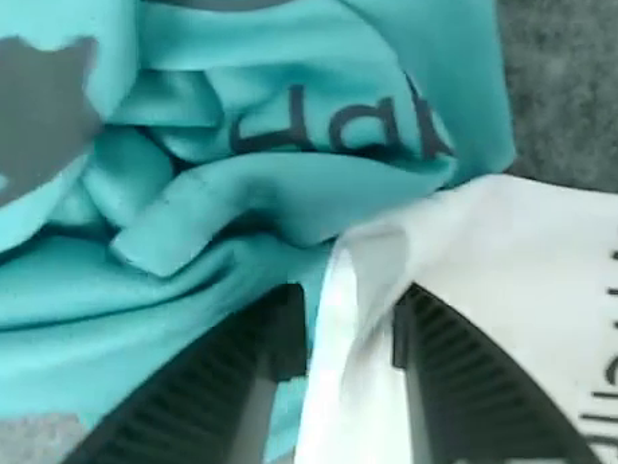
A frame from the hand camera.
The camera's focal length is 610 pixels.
Seen from the camera, the crumpled teal shirt seen at <182, 77> lies at a depth of 5.2 in.
In camera coordinates, the surface at <415, 170> has a depth of 5.3 in.
The depth of the surface at <496, 431> is 3.5 in.
The camera is separated from the surface at <79, 104> by 4.8 in.
The surface at <73, 429> sits 7.0 in from the camera.
For the surface at <173, 441> versus the surface at <46, 250>, the deeper object is the surface at <46, 250>.
The depth at the surface at <519, 324> is 5.9 in.
